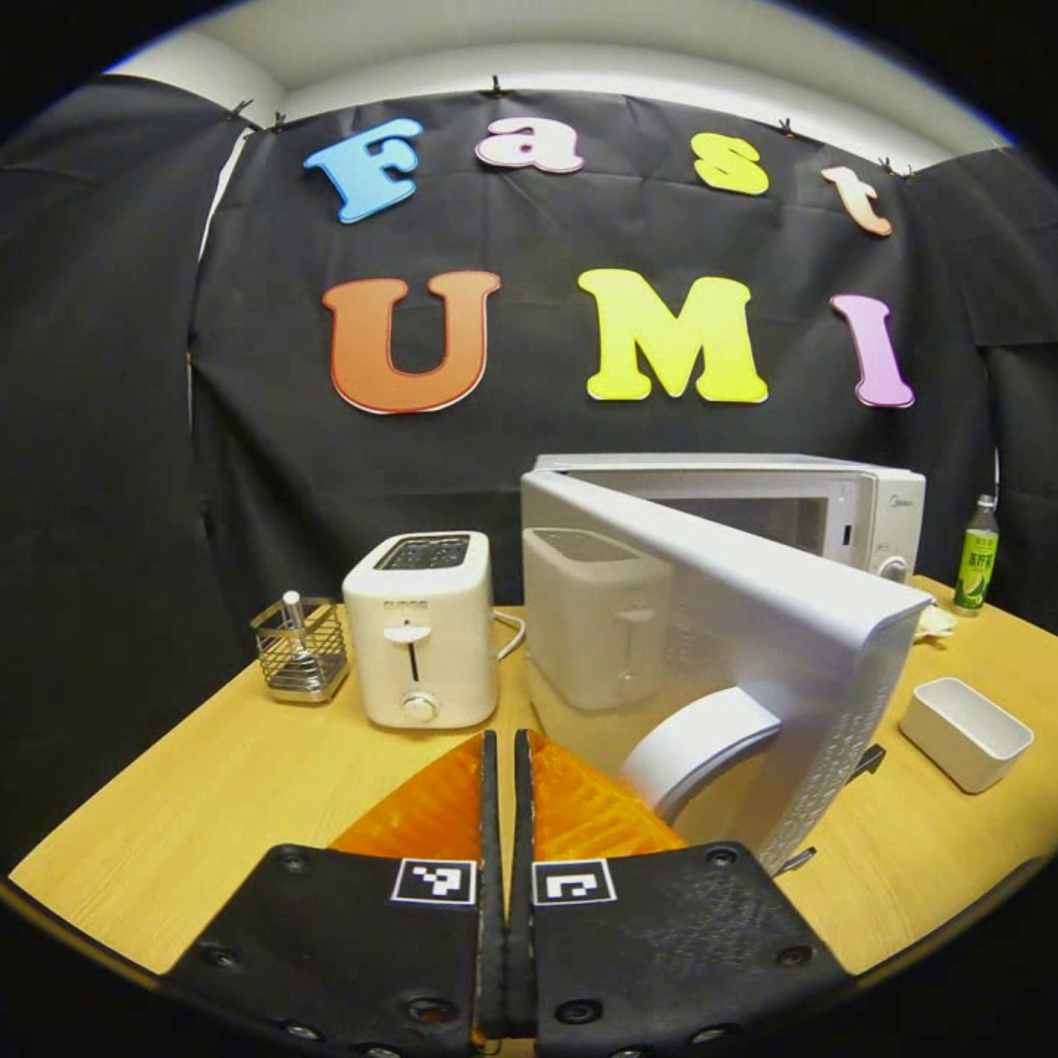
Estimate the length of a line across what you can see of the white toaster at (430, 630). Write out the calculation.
Physical size ≈ 11.2 cm
Edges: (351, 635), (490, 627)
Size in the image = √((490 − 351)² + (635 − 627)²) = 139 px
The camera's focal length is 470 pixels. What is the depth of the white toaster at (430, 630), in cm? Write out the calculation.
Depth = focal length × physical size ÷ size in the image = 470 × 11.2 ÷ 139 = 37.9 cm
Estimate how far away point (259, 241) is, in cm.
59.8
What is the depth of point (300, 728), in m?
0.360
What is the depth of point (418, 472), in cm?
72.4
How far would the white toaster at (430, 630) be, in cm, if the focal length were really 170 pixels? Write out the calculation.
Depth = focal length × physical size ÷ size in the image = 170 × 11.2 ÷ 139 = 13.7 cm
